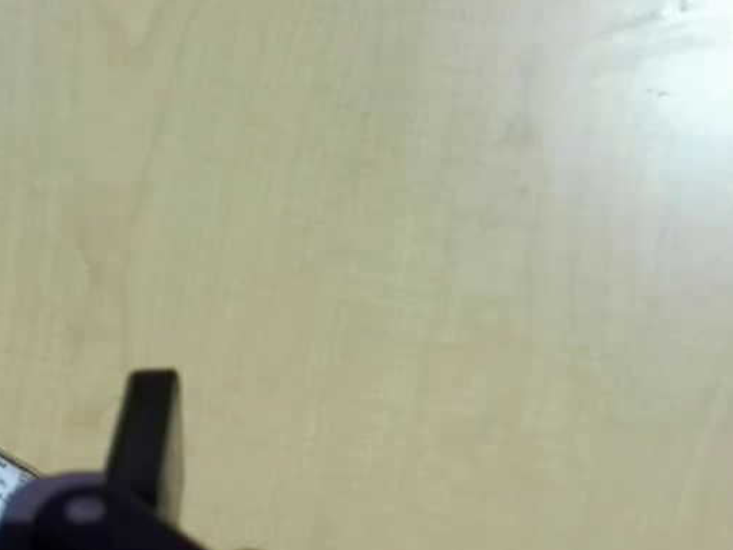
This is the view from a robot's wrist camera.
I'd like to know the distance between the point at (471, 389) and the point at (448, 352).
(a) 45 mm
(b) 25 mm
(c) 14 mm
=> b
Please report the distance between the lens and the point at (627, 536).
(a) 593 mm
(b) 372 mm
(c) 945 mm
=> a
What is the distance between the camera and the point at (81, 353)?
(a) 1067 mm
(b) 535 mm
=> b
what depth is the point at (200, 102) at
(a) 322 mm
(b) 498 mm
(c) 770 mm
=> b
